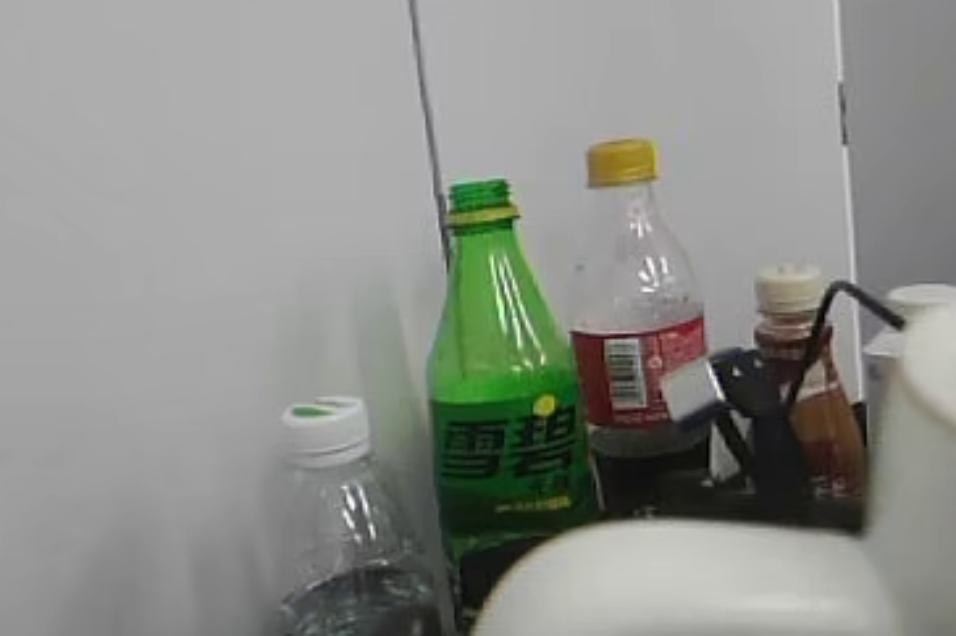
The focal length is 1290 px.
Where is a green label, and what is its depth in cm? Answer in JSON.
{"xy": [513, 471], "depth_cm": 50.4}
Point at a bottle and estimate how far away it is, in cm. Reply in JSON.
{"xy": [636, 324], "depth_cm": 57.1}
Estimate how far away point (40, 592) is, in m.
0.49
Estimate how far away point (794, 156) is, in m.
0.83
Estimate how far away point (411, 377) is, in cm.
61.0
